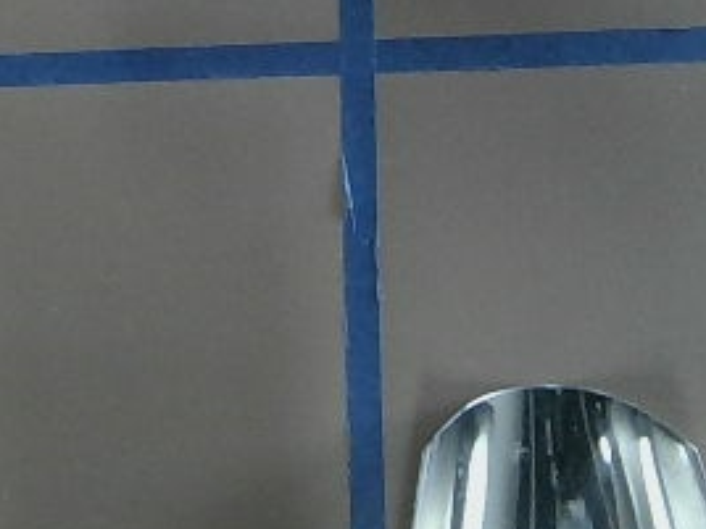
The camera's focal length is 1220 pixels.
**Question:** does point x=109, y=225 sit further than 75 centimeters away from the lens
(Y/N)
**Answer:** N

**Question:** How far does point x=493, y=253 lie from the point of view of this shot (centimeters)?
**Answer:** roughly 34.8 centimeters

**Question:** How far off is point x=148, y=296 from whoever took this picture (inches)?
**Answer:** roughly 13.9 inches

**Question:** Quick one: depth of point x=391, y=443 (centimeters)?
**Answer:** roughly 35.1 centimeters

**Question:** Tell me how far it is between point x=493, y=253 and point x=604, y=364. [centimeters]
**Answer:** roughly 4.2 centimeters

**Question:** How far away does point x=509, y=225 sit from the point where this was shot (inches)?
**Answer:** roughly 13.7 inches

